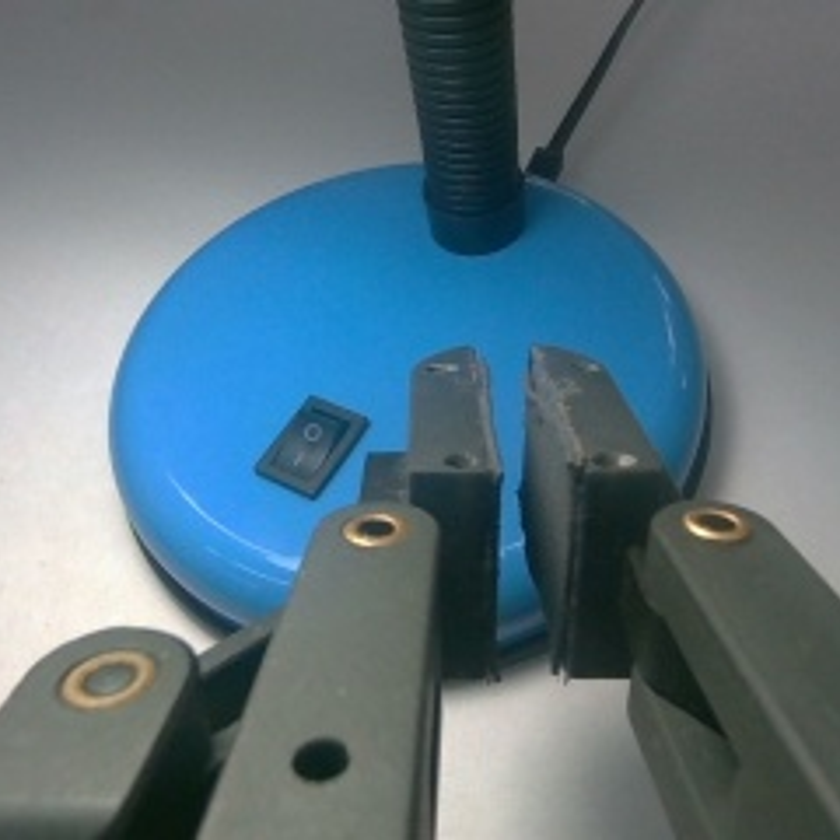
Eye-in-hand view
Operator: I'd like the real length of the small black switch near <316, 442>, please.
Robot: 2.0 centimeters
